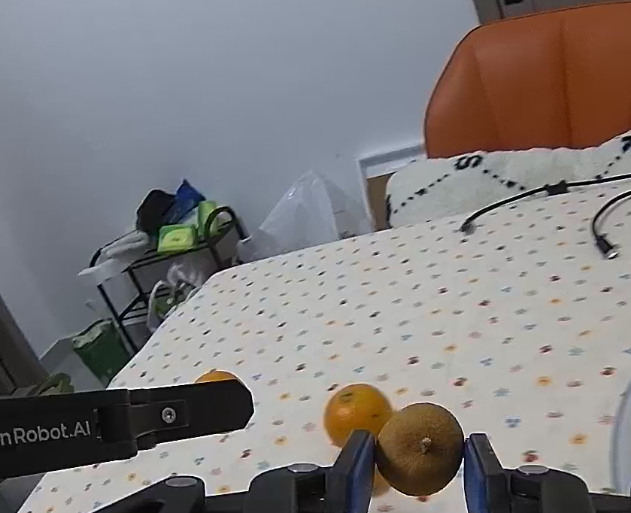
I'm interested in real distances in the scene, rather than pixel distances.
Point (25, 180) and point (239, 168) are 1.13 metres apart.
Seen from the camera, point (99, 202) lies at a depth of 2.26 metres.
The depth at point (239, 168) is 2.01 metres.
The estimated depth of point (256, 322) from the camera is 0.51 metres.
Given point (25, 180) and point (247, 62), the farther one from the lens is point (25, 180).
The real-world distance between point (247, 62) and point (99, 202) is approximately 0.91 metres.
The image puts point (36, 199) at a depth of 2.37 metres.
